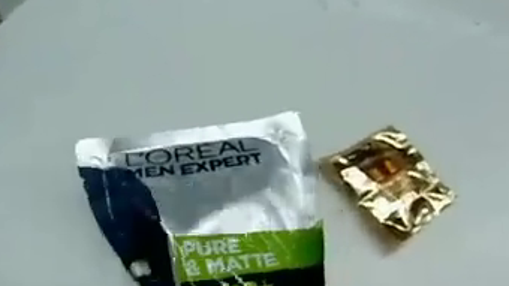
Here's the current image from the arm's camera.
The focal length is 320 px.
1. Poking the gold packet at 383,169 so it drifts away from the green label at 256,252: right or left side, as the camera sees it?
left
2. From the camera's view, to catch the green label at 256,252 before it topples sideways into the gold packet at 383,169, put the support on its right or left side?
right
